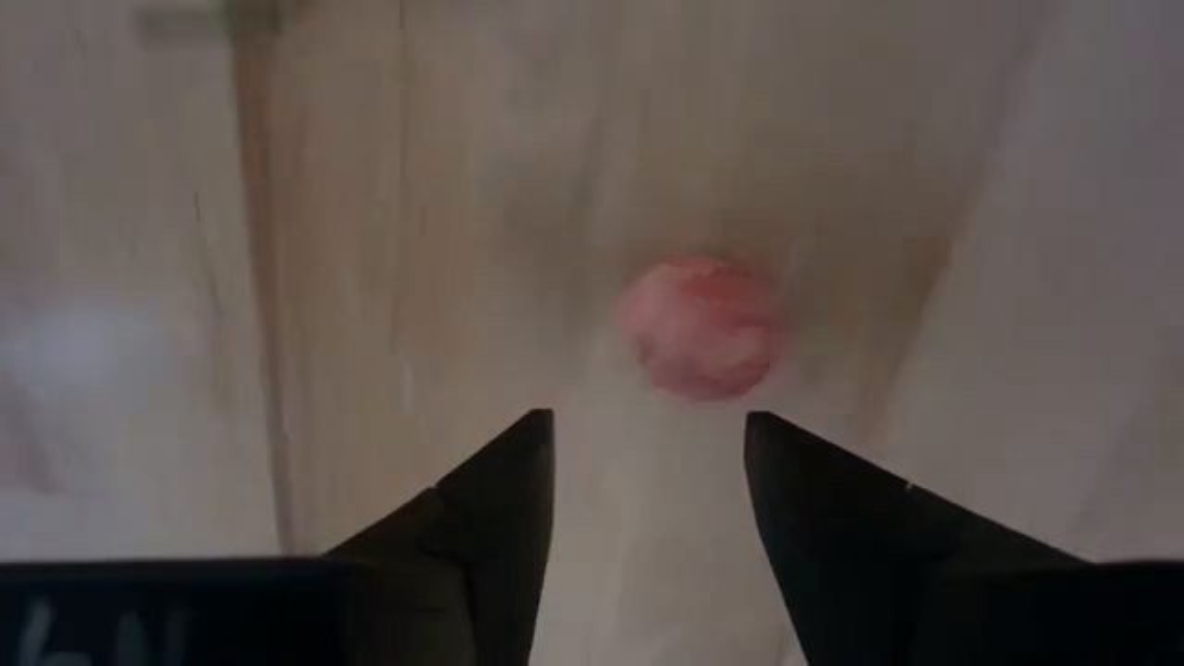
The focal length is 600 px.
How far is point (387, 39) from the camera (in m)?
0.11
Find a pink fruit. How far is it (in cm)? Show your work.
Pixel: (700, 324)
Endpoints: (622, 328), (777, 328)
Size in pixels = 777 − 622 = 155 px
Physical size ≈ 3.2 cm
Depth = focal length × physical size ÷ size in pixels = 600 × 3.2 ÷ 155 = 12.4 cm
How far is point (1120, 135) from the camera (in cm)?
10.5
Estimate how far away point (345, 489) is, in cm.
15.7
